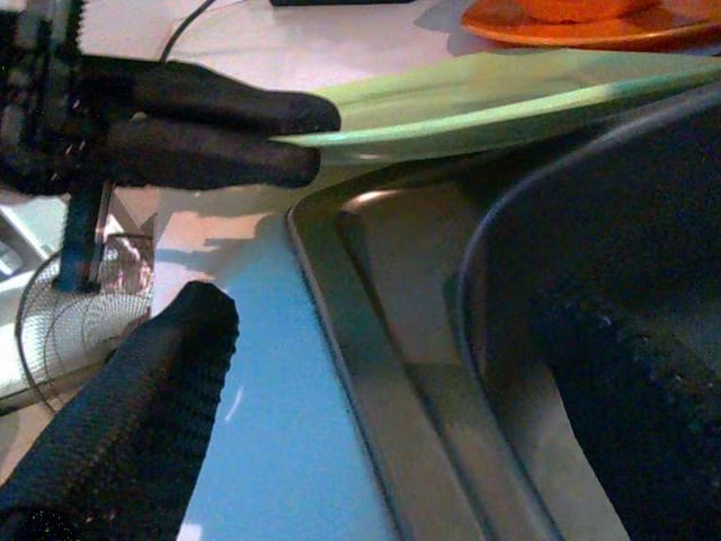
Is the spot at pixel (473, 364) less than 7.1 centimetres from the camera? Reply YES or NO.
NO
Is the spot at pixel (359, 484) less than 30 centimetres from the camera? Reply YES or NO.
YES
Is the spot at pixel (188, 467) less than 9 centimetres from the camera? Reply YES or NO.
YES
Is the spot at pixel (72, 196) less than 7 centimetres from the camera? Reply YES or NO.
NO
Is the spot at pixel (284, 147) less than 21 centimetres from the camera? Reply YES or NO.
YES
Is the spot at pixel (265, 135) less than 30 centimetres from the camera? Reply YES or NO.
YES
